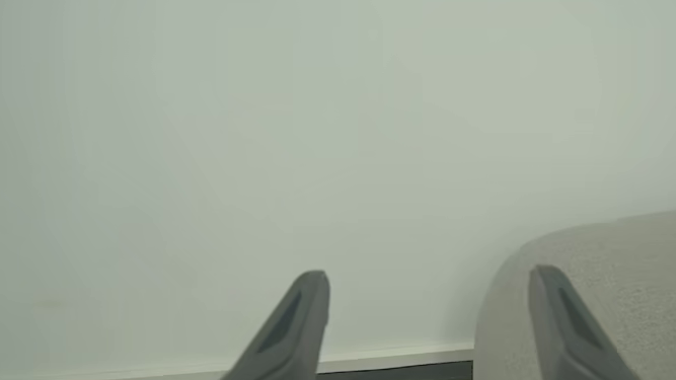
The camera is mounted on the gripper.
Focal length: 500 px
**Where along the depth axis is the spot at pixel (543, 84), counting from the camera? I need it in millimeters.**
523 millimeters

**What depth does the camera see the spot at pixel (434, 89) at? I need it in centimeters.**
54.4 centimeters

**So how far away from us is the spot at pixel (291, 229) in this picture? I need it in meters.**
0.650 meters

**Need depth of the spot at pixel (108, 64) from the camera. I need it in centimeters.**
58.0 centimeters

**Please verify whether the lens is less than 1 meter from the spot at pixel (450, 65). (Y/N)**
Y

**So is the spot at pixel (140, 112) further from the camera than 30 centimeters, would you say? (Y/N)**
Y

